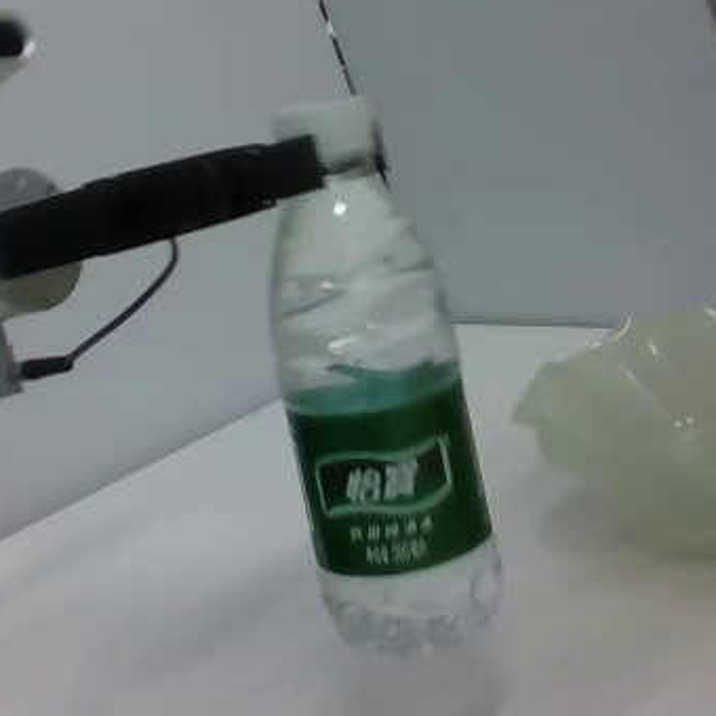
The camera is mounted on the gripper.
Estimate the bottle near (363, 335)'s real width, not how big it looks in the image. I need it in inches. About 2.4 in across.
